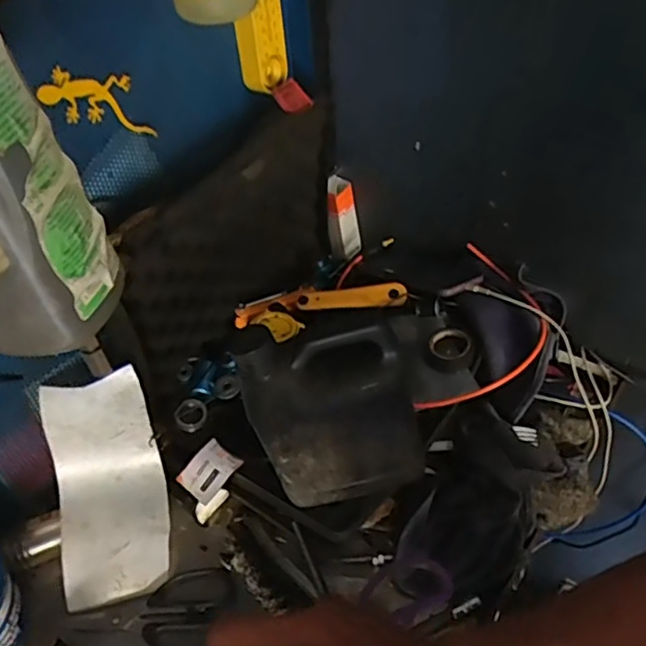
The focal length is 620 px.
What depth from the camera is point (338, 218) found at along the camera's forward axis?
32.32 inches

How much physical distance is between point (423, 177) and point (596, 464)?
382mm

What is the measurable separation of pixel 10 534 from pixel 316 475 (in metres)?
0.33

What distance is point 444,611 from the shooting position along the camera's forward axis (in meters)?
0.55

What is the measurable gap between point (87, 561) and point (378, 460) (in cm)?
30.4

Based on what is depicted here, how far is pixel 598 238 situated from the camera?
2.145 feet

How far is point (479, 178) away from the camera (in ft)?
2.28

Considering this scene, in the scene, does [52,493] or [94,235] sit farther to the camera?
[52,493]

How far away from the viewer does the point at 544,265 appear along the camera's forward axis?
712mm

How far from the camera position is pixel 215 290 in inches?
27.36

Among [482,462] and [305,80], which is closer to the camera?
[482,462]

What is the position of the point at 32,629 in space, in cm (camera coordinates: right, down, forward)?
(-27.6, 29.1, 58.5)

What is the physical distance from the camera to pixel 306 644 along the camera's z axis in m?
0.29

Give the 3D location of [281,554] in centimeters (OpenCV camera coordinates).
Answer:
(-4.1, 22.6, 60.0)

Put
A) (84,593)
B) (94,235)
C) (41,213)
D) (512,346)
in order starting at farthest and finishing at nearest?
(512,346)
(84,593)
(94,235)
(41,213)

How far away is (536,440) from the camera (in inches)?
24.70

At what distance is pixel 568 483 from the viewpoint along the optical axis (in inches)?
23.66

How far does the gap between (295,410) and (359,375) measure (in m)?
0.06

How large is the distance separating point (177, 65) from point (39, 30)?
0.14m

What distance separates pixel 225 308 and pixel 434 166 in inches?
11.68

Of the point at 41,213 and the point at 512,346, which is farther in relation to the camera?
the point at 512,346

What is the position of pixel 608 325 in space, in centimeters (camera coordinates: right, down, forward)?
(32.9, 0.3, 71.0)

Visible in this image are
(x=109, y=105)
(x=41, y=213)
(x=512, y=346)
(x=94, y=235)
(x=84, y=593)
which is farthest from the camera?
(x=512, y=346)
